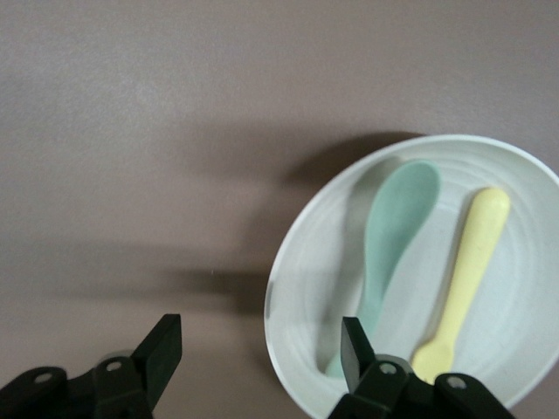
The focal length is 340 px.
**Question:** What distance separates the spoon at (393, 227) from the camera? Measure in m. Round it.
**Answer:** 0.19

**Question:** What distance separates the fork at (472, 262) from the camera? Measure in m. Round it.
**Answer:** 0.21

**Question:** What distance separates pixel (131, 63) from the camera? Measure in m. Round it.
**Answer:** 0.17

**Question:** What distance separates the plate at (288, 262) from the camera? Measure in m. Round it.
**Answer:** 0.20

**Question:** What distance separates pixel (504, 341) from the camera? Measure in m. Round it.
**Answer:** 0.24

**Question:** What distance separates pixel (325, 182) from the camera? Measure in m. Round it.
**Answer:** 0.20

